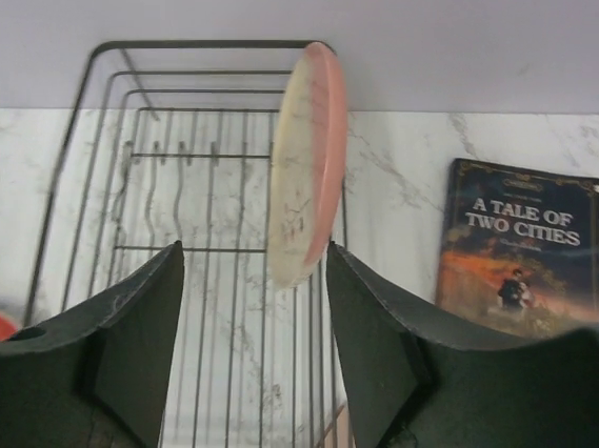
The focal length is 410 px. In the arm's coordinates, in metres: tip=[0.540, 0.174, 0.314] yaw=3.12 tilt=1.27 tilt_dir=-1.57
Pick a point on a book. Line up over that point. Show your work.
Book: pixel (518, 248)
Where the gripper would land: (273, 329)
Gap right in the picture ≈ 0.252 m
Gap up in the picture ≈ 0.073 m
Picture right, in the arm's axes = (cos(yaw), sin(yaw)) = (cos(3.12), sin(3.12)) = (-1.000, 0.022)
Picture up, in the arm's axes = (-sin(yaw), cos(yaw)) = (-0.022, -1.000)
Move = gap right × picture right + gap up × picture up = 0.252 × (-1.000, 0.022) + 0.073 × (-0.022, -1.000) = (-0.254, -0.067) m
Goal = tip + move = (0.540, 0.174) + (-0.254, -0.067) = (0.286, 0.107) m
Length of the move = √((-0.254)² + (-0.067)²) = 0.263 m
Already lined up (within 0.02 m)? 0.263 ≥ 0.02, so no
